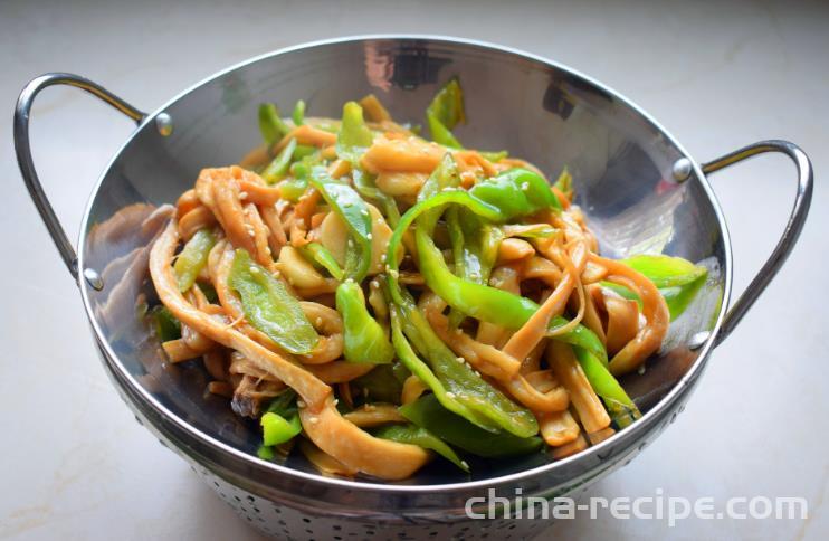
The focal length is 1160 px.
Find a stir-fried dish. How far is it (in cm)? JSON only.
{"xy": [405, 295], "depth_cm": 37.8}
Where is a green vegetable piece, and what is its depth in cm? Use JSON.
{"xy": [470, 291], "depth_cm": 36.3}
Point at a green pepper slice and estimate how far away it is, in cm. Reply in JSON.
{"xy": [466, 430], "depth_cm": 35.8}
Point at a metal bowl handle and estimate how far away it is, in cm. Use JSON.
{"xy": [30, 164], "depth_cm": 36.5}
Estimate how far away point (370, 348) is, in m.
0.360
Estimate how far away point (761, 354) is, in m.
0.476
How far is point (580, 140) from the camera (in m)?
0.462
